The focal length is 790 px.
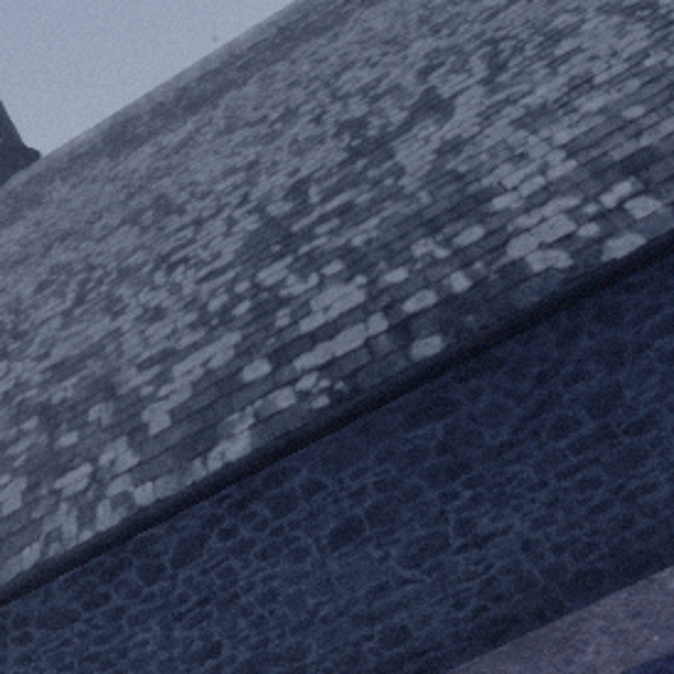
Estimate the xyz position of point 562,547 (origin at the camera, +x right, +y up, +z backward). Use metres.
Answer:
(2.22, -2.11, -7.67)

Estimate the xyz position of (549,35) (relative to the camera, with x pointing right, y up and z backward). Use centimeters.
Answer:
(265, 371, -1031)

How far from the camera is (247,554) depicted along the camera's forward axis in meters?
7.91

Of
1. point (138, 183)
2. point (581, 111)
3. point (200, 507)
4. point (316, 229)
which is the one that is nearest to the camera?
point (200, 507)

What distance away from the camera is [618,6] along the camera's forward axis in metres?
10.0

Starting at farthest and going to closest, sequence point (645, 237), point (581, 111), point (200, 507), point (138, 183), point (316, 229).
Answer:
point (138, 183)
point (316, 229)
point (581, 111)
point (200, 507)
point (645, 237)

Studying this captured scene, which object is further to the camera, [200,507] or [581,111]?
[581,111]

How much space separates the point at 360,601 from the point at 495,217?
13.9ft

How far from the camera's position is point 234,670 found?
794 centimetres

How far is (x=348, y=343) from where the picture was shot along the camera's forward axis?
8.20m

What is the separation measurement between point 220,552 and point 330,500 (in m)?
1.28

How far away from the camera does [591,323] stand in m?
7.63

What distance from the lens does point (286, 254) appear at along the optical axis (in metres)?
9.69

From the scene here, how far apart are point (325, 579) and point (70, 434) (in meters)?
3.59

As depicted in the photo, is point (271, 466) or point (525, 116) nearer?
point (271, 466)

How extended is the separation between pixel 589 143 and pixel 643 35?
1809 mm

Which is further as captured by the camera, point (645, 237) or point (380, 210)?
point (380, 210)

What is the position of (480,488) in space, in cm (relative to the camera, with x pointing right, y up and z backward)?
(142, -153, -772)

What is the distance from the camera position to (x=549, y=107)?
367 inches

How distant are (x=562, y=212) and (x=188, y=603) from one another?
5.55 meters

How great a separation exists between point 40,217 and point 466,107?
7714 millimetres

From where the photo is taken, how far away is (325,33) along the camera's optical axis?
13.5m

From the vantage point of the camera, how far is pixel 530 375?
7.67m
